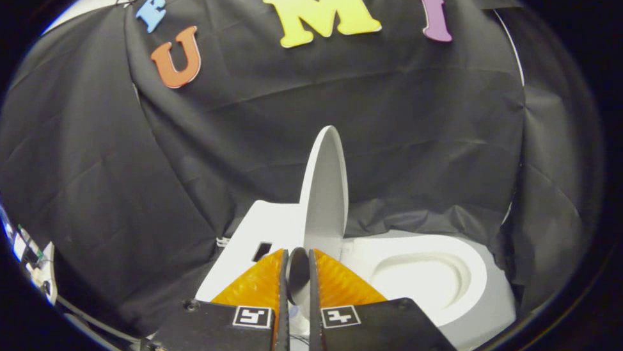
How much is the distance from point (x=304, y=157) to point (x=367, y=179), in cm? Roughly is fine. Reply in plain English. Answer: The direct distance between point (x=304, y=157) and point (x=367, y=179) works out to 33 centimetres.
Please report how much more distance separates the camera from point (x=233, y=182) than from point (x=367, y=179). (Unit: cm) Roughly is fine. Reply in plain English. Answer: The offset in depth of point (x=233, y=182) relative to point (x=367, y=179) is 15 centimetres.
How far off is point (x=198, y=66) from whoever took this picture, in cm? Roughly is fine. Reply in plain English. Answer: The picture puts point (x=198, y=66) at a depth of 70 centimetres.
Looking at this photo, what's the depth of point (x=304, y=157), in cm? Roughly is fine. Reply in plain English. Answer: Relative to the camera, point (x=304, y=157) sits at a depth of 94 centimetres.
How much distance separates the camera from point (x=196, y=257), in cm? Roughly is fine. Reply in plain English. Answer: The camera is separated from point (x=196, y=257) by 118 centimetres.
What distance is point (x=175, y=207) from the camera at, in cm? Roughly is fine. Reply in plain English. Answer: The distance between the camera and point (x=175, y=207) comes out to 104 centimetres.
What's the camera's distance to point (x=422, y=80), in cm? Roughly is fine. Reply in plain English. Answer: The z-distance from the camera to point (x=422, y=80) is 63 centimetres.
